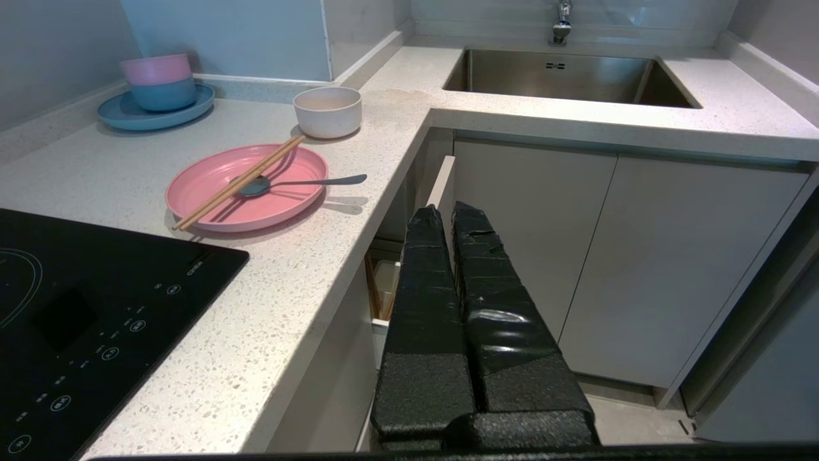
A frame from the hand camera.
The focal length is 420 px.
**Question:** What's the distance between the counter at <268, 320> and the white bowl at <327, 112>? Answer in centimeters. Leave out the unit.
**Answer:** 37.3

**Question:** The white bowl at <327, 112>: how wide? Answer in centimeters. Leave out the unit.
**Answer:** 10.4

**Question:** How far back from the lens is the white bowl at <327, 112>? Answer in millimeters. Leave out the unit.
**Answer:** 636

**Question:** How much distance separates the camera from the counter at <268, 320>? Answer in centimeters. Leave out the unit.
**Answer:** 37.8

